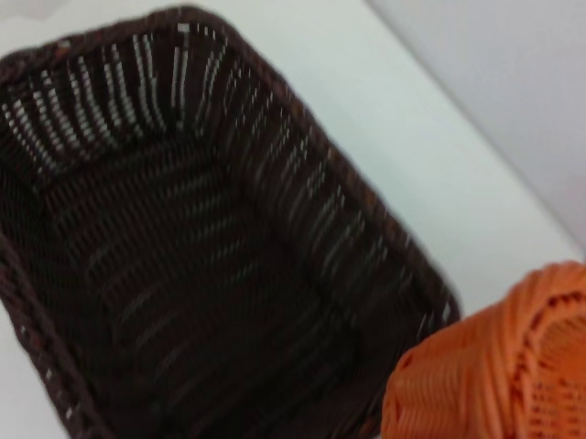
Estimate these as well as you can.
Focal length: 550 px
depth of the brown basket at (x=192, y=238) Depth: 40.4cm.
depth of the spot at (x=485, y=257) Its depth is about 44.8cm.
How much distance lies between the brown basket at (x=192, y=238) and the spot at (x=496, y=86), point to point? Somewhere around 31.7cm.
